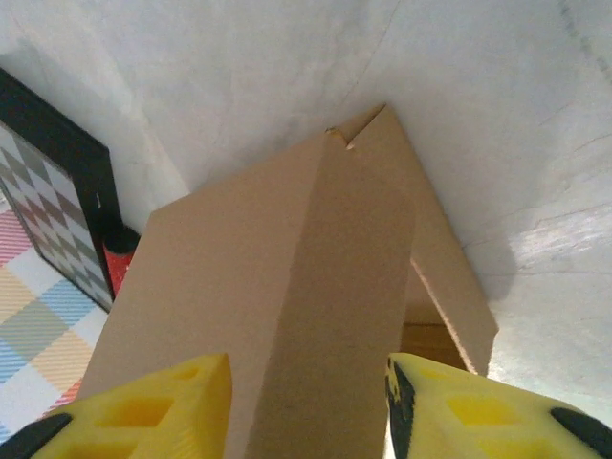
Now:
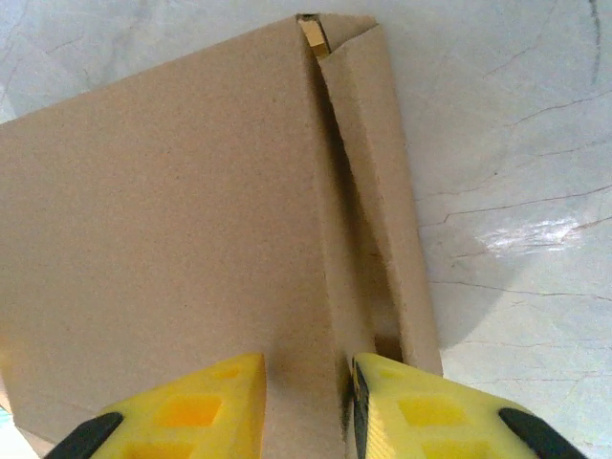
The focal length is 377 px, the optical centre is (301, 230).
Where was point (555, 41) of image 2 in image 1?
[584, 97]
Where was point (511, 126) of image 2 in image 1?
[569, 155]
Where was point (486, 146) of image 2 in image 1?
[553, 171]
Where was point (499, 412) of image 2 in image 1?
on the gripper
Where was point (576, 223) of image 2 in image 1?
out of view
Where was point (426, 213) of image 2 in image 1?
[519, 223]
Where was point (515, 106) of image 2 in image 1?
[568, 141]
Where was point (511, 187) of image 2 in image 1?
[582, 196]
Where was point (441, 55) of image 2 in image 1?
[502, 118]
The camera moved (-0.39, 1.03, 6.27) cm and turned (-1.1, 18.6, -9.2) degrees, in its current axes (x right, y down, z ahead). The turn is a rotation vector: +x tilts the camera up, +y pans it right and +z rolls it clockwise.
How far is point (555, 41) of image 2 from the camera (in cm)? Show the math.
Match in image 1: (584, 97)
Lens distortion: small
Corrected for the turn = (584, 97) rotated by (1.1, -18.6, 9.2) degrees = (441, 142)
Parallax in x = 441 - 555 = -114 px
Pixels from centre = 441 - 301 = 140 px
Depth = (focal length * move right - pixels from centre * move ahead) / parallax = (377 * (-0.39) - 140 * 6.27) / (-114) = (-147.03 - 877.8) / (-114) = -1024.83 / (-114) = 9.0 cm
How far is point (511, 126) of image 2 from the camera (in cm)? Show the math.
Match in image 1: (569, 155)
Lens distortion: small
Corrected for the turn = (569, 155) rotated by (1.1, -18.6, 9.2) degrees = (423, 188)
Parallax in x = 423 - 511 = -88 px
Pixels from centre = 423 - 301 = 122 px
Depth = (focal length * move right - pixels from centre * move ahead) / parallax = (377 * (-0.39) - 122 * 6.27) / (-88) = (-147.03 - 764.94) / (-88) = -911.97 / (-88) = 10.4 cm
